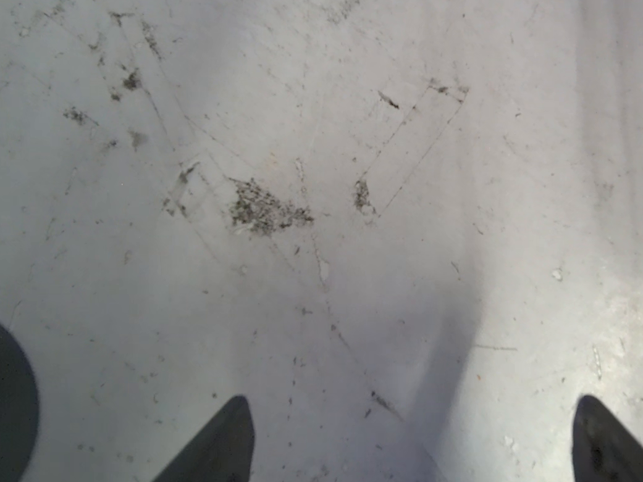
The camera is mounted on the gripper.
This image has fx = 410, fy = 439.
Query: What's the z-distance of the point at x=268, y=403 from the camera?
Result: about 15.1 centimetres
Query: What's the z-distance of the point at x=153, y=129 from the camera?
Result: about 15.5 centimetres
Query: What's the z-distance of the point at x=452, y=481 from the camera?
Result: about 13.8 centimetres
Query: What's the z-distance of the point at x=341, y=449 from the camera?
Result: about 14.6 centimetres
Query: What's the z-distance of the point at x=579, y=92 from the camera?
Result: about 11.8 centimetres
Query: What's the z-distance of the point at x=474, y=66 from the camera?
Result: about 12.6 centimetres
